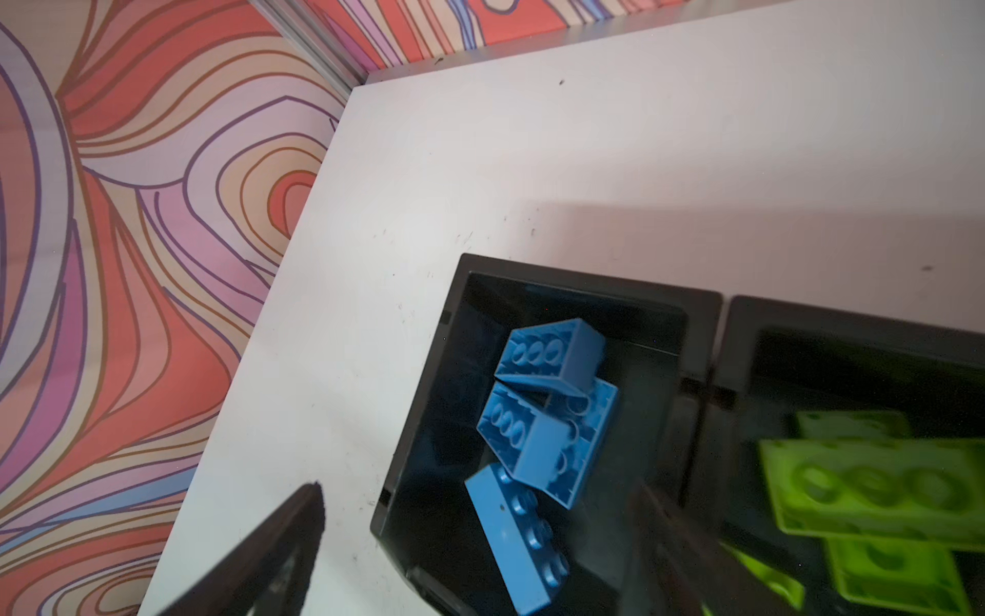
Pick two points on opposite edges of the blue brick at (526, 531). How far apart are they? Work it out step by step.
Real span ≈ 3.4 cm
Endpoints: (490, 547), (547, 523)
Span in pixels = √((547 − 490)² + (547 − 523)²) = 62 px
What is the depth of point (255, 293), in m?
0.480
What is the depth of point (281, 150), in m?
0.467
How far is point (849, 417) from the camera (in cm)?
14.2
